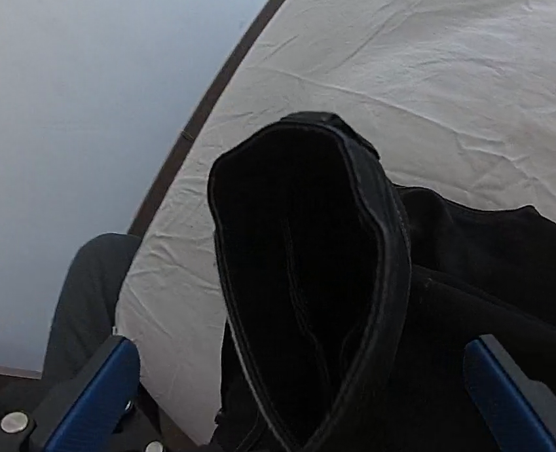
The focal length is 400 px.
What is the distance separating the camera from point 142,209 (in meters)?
1.272

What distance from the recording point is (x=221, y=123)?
40.9 centimetres

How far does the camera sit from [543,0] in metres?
0.273

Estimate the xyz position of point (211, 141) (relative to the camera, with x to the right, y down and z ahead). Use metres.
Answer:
(-0.069, -0.087, 0.406)

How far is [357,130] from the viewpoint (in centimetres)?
32.5

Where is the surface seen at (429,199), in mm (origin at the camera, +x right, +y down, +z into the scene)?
(107, -19, 270)

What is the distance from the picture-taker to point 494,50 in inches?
11.22

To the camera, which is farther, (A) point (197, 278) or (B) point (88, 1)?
(B) point (88, 1)

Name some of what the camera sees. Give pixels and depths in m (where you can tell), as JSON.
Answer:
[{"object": "pants", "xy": [527, 293], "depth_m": 0.220}, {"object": "waistband", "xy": [365, 226]}]

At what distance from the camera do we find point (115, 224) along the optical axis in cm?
121.2

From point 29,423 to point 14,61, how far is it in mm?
1059

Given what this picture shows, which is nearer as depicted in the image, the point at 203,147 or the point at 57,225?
the point at 203,147

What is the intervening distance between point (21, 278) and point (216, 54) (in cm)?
94.1

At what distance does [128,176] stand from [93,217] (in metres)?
0.168

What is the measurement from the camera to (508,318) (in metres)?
0.203

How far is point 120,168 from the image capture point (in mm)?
1153

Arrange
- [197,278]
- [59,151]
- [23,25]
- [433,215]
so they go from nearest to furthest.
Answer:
1. [433,215]
2. [197,278]
3. [23,25]
4. [59,151]

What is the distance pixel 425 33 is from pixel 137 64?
0.953 m
